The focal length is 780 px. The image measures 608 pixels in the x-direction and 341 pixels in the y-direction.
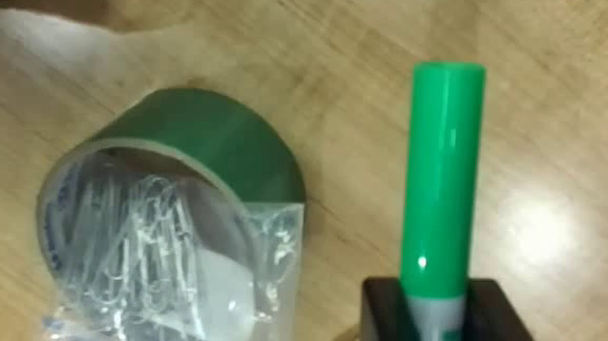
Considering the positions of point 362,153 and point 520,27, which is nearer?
point 520,27

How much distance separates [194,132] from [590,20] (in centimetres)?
12.2

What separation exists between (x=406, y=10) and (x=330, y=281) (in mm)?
104

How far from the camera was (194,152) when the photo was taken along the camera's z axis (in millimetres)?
233

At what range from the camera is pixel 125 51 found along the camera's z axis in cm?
27.5

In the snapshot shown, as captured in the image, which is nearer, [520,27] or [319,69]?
[520,27]

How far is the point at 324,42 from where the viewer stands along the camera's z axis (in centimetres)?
25.5

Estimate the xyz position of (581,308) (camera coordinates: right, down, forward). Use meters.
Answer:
(0.097, 0.049, 0.268)

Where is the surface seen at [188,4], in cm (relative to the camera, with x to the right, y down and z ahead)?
(-3.8, -5.4, 26.3)

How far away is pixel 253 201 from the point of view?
23.6 centimetres

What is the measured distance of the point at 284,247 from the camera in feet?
0.738

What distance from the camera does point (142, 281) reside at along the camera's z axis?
0.256m

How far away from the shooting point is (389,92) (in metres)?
0.255

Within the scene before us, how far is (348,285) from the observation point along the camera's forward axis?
289 millimetres

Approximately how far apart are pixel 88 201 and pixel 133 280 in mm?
31

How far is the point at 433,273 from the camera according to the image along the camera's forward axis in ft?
0.506

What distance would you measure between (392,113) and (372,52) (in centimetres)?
2.1

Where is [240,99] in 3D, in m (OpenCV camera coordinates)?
(-0.022, -0.024, 0.270)

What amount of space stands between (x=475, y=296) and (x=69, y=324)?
15.7 centimetres

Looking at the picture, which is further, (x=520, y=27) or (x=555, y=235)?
(x=555, y=235)
